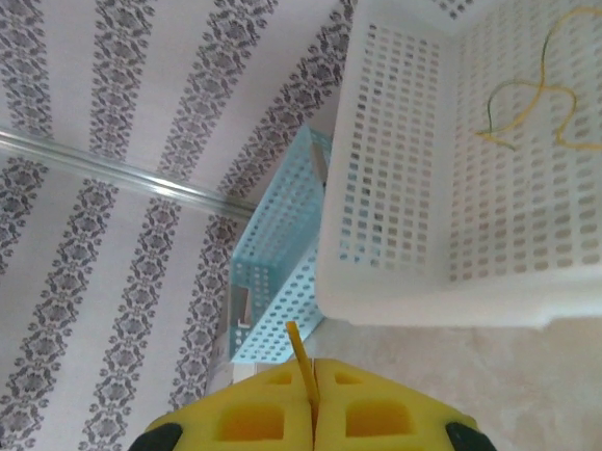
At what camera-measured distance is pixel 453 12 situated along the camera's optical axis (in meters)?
0.403

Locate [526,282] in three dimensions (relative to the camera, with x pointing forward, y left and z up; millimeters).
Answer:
(271, -152, -38)

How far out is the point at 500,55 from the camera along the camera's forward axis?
1.147 feet

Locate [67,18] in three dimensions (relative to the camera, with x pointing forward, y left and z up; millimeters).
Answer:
(555, 317, 282)

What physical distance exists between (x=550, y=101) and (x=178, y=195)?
774mm

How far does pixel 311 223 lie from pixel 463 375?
1.222ft

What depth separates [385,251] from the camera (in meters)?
0.346

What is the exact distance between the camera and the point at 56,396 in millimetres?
707

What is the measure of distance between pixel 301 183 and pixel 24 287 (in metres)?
0.545

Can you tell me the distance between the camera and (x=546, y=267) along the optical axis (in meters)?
0.260

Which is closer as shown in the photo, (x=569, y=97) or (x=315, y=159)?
(x=569, y=97)

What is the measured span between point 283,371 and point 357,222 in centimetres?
27.3

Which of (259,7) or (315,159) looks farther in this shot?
(259,7)

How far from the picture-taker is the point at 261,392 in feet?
0.241

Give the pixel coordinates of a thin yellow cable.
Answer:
(302, 354)

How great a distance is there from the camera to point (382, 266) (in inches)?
13.48

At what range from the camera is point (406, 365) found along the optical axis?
0.366 m

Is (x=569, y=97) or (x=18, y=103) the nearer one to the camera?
(x=569, y=97)
